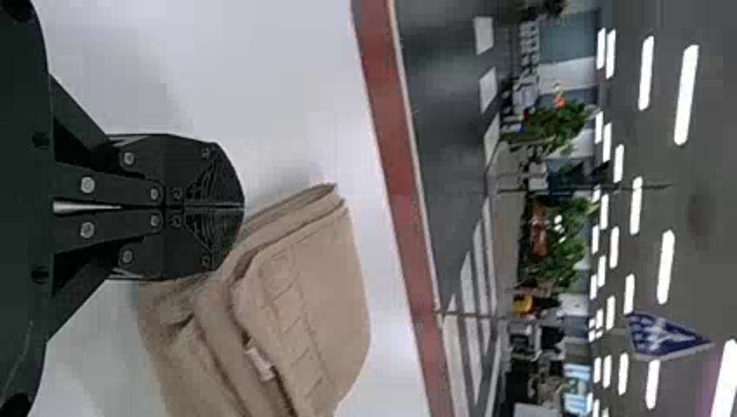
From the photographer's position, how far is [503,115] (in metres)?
8.572

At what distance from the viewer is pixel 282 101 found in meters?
0.342

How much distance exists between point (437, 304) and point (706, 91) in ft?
13.333

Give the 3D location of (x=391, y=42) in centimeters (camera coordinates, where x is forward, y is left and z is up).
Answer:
(279.1, -17.3, 122.3)

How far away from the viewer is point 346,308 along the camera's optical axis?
35.3cm

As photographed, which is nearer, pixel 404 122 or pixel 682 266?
pixel 404 122

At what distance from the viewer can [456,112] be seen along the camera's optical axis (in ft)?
14.957

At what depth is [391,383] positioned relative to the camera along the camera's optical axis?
562mm

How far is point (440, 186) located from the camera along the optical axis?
3910 mm

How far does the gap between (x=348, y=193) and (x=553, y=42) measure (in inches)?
550.36

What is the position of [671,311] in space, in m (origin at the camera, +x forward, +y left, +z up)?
(5.489, -4.467, -1.549)

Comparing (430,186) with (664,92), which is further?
(664,92)

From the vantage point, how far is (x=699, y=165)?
4552 mm

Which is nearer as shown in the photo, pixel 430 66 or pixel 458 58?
pixel 430 66

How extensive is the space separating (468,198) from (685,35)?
11.873ft

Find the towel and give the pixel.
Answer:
(305, 304)

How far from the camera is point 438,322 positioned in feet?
12.626

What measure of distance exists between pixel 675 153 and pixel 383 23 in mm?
5119
